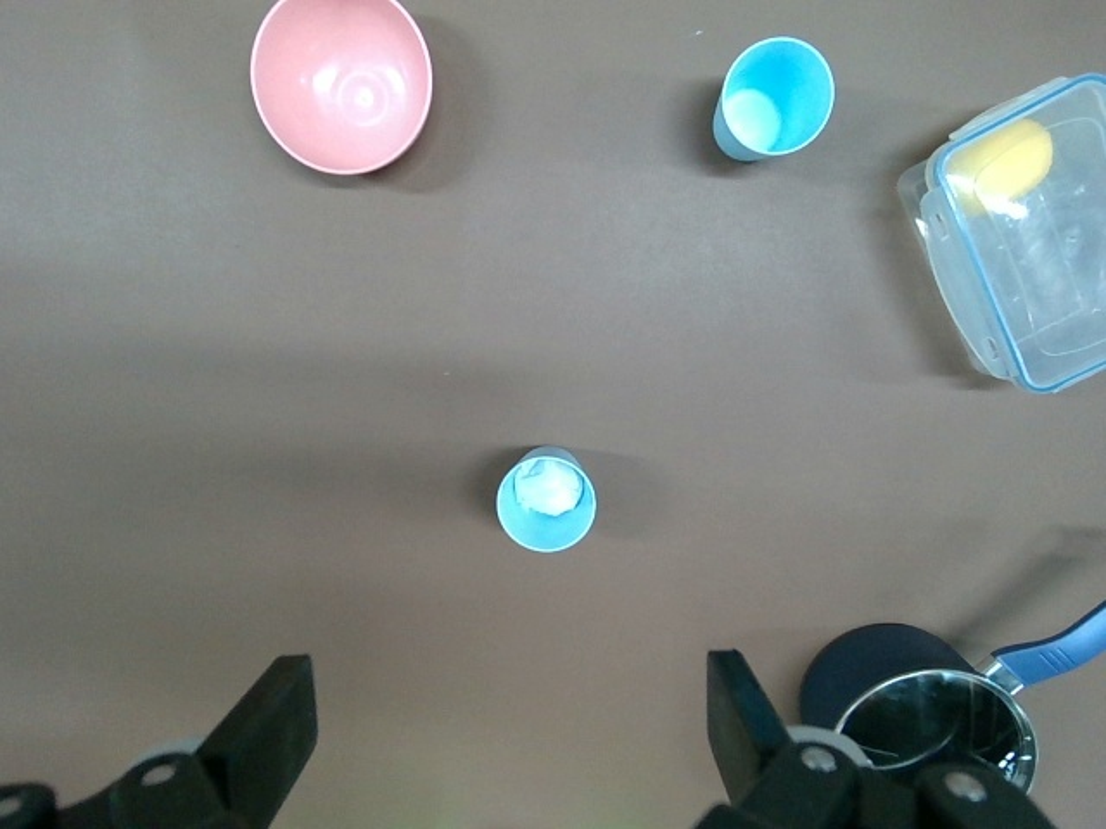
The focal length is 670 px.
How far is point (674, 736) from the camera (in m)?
0.634
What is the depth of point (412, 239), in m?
0.551
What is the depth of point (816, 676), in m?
0.602
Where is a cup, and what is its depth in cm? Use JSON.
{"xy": [546, 493], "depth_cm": 57.8}
